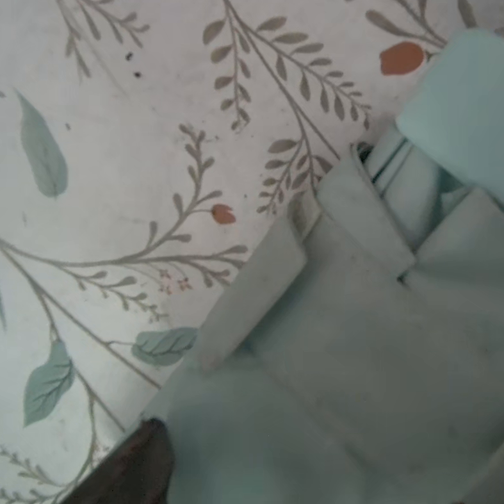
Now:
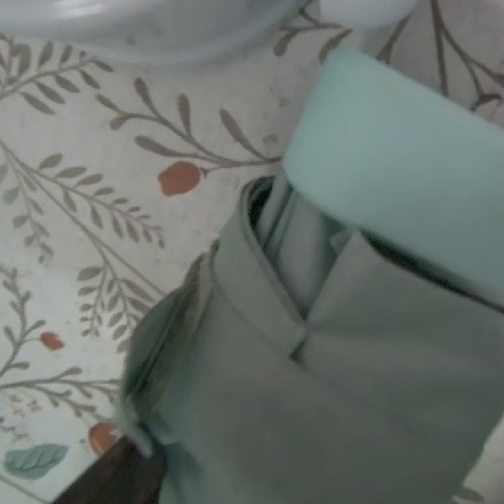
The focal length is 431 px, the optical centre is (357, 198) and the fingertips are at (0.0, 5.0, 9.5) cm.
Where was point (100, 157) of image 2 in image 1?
[325, 27]
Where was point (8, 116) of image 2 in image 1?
out of view
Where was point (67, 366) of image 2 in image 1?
[233, 243]
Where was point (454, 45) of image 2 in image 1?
out of view
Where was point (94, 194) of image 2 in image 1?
[309, 63]
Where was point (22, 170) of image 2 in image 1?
[240, 29]
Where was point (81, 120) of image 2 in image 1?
out of view
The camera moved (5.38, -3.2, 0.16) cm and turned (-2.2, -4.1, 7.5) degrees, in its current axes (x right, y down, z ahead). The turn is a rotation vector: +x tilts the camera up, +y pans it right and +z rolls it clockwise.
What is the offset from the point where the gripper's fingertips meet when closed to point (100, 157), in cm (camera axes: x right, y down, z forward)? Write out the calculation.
Same point in image 1: (325, 27)
Lens distortion: small
With the camera's turn undone = (325, 27) rotated by (2.2, 4.1, -7.5) degrees = (332, 12)
Shift in x = 332 - 100 = 232 px
Pixels from centre = 332 - 357 = -25 px
Depth = (focal length * move right - pixels from centre * move ahead) / shift = (431 * 5.38 - (-25) * 0.16) / 232 = (2318.78 - (-4)) / 232 = 2322.78 / 232 = 10.0 cm
Right of the camera = (x - centre x) * depth / focal length = (100 - 357) * 10.0 / 431 = -6.0 cm
Down from the camera = (y - centre y) * depth / focal length = (157 - 198) * 10.0 / 431 = -1.0 cm
Offset = (right, down, depth) - fingertips = (-6.0, -1.0, 10.0) - (0.0, 5.0, 9.5) = (-6.0, -6.0, 0.5) cm
Between the fingers? no
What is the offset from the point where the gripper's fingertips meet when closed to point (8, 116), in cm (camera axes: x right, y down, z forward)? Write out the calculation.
Same point in image 1: out of view, so can't triangulate
Depth: about 9.9 cm
Right of the camera = (x - centre x) * depth / focal length = (8 - 357) * 9.9 / 431 = -8.0 cm
Down from the camera = (y - centre y) * depth / focal length = (116 - 198) * 9.9 / 431 = -1.9 cm
Offset = (right, down, depth) - fingertips = (-8.0, -1.9, 9.9) - (0.0, 5.0, 9.5) = (-8.0, -6.9, 0.4) cm
Between the fingers? no
